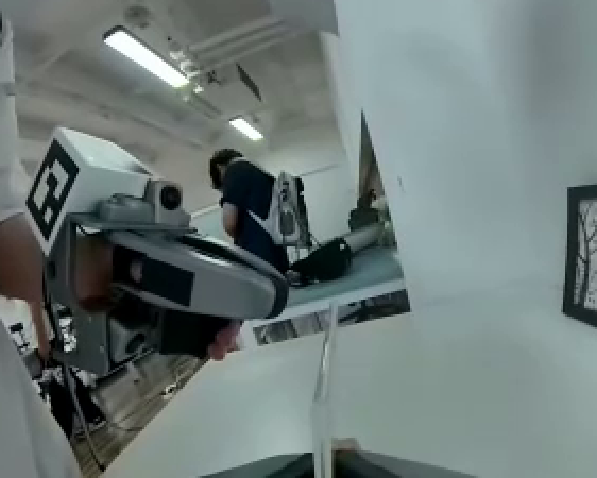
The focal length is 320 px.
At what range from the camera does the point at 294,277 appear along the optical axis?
45.96 inches

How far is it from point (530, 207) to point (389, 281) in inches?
22.03

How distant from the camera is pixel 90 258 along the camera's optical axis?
0.614 feet

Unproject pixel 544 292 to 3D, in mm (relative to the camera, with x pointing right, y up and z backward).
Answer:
(356, -66, -385)

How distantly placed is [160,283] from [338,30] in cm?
95.2

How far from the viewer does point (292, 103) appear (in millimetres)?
4876

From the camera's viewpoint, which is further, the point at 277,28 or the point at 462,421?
the point at 277,28

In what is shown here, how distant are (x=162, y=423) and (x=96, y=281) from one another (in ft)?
0.897

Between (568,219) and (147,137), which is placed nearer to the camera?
(568,219)

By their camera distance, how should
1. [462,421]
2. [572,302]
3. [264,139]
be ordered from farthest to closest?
[264,139] → [572,302] → [462,421]

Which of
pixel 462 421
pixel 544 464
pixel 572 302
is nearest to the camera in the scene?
pixel 544 464

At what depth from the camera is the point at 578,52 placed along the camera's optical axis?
0.814 feet

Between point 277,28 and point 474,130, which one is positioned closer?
point 474,130

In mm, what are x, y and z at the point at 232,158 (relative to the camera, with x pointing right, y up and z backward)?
(-372, 459, -1833)

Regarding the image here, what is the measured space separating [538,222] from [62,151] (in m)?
0.555

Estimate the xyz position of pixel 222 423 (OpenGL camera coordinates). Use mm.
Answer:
(-91, -205, -323)

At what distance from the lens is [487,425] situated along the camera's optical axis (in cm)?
19.8

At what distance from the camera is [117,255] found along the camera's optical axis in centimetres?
19.1

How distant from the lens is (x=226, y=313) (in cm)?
17.1

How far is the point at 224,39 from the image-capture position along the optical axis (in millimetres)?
2688

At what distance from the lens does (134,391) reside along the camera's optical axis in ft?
9.055

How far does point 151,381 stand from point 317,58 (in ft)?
13.392

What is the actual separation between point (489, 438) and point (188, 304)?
232mm
